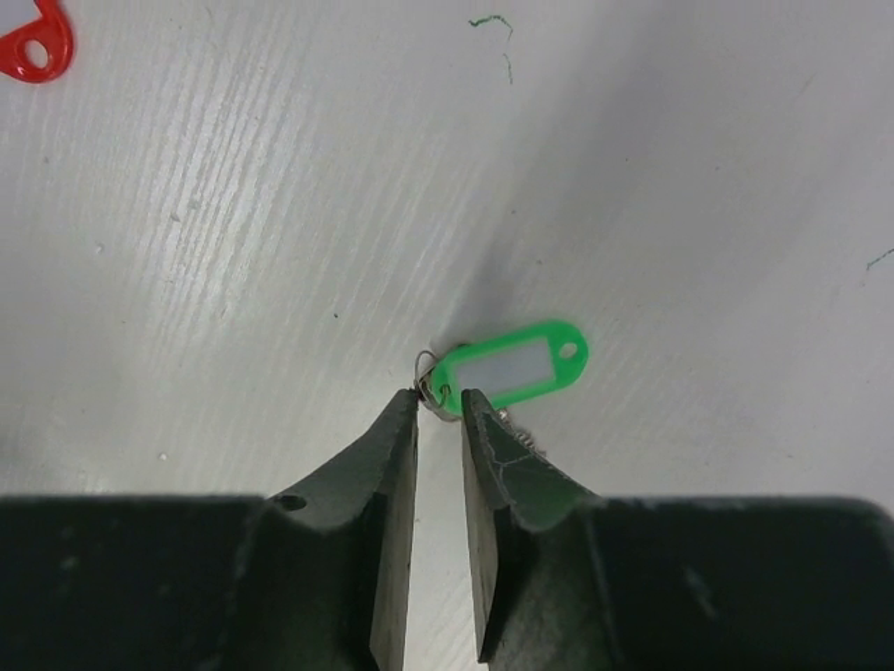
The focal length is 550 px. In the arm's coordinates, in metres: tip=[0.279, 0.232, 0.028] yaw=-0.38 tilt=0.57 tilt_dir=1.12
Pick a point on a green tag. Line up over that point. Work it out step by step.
Green tag: at (532, 362)
Going straight down, the gripper lands at: (437, 376)
Gap right in the image ≈ 0.030 m
Gap up in the image ≈ 0.004 m
Image right, in the arm's axes = (cos(yaw), sin(yaw)) = (cos(-0.38), sin(-0.38)) = (0.929, -0.371)
Image up, in the arm's axes = (-sin(yaw), cos(yaw)) = (0.371, 0.929)
Move = gap right * image right + gap up * image up = 0.030 * (0.929, -0.371) + 0.004 * (0.371, 0.929) = (0.029, -0.007) m
Target = tip + move = (0.279, 0.232) + (0.029, -0.007) = (0.308, 0.225) m
Distance to move = sqrt(0.029^2 + (-0.007)^2) = 0.030 m
Already lined up (within 0.02 m)? 0.030 >= 0.02, so no
